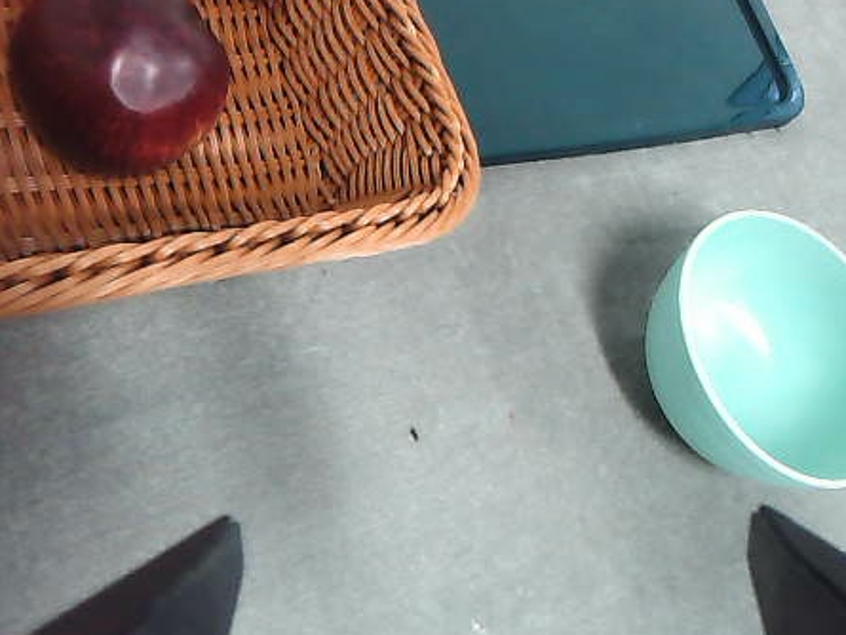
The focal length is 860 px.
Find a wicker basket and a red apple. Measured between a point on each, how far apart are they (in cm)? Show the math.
Wicker basket: pixel (339, 154), depth ≈ 33.1 cm
Red apple: pixel (118, 65), depth ≈ 24.8 cm
Offset in the image plane ≈ 4.8 cm
Depth offset = 33.1 - 24.8 = 8.3 cm
Straight-line distance = sqrt(offset in the image plane^2 + depth offset^2) = sqrt(4.8^2 + 8.3^2) = 9.6 cm
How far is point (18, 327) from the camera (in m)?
0.273
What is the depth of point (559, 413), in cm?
35.8
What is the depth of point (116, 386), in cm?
28.0
